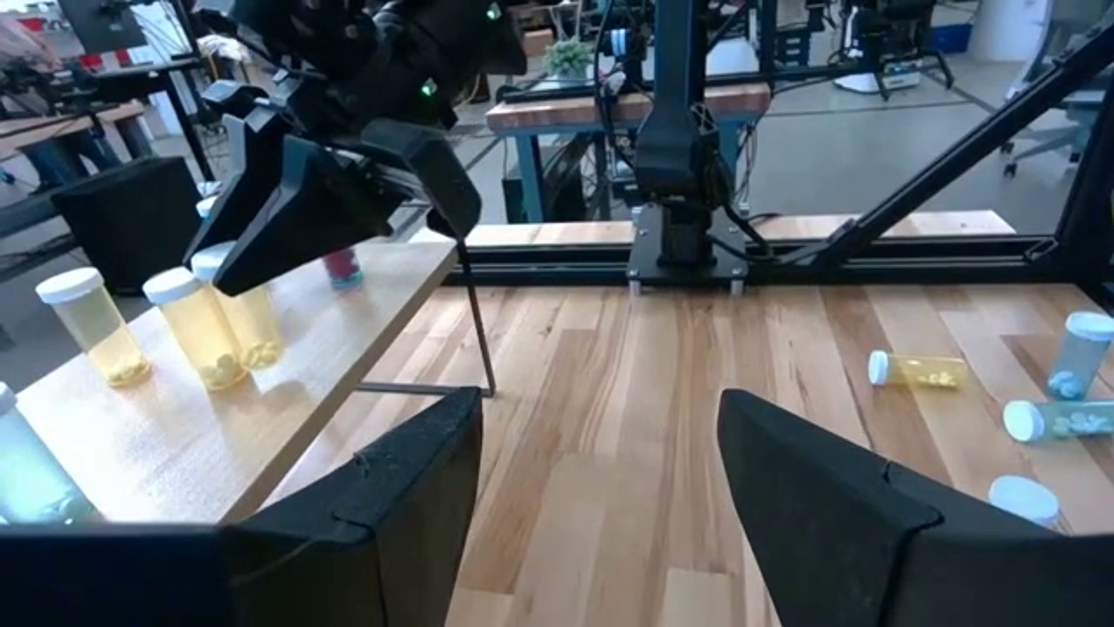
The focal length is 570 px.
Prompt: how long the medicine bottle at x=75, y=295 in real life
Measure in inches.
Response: 2.6 inches.

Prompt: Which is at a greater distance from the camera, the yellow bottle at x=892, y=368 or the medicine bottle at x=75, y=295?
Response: The yellow bottle.

